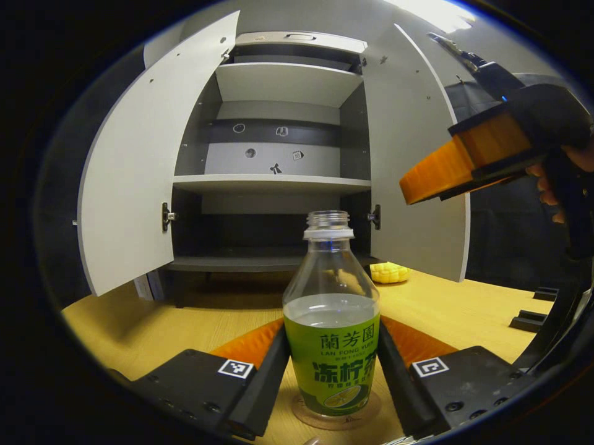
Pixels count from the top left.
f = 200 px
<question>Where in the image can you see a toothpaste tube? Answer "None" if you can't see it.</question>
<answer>None</answer>
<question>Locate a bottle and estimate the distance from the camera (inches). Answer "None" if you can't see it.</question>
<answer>column 331, row 322, 3.6 inches</answer>
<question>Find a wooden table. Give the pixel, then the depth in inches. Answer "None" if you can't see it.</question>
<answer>column 468, row 308, 11.8 inches</answer>
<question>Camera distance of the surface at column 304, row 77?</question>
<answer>Approximately 20.1 inches.</answer>
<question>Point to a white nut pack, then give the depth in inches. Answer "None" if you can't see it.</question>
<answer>None</answer>
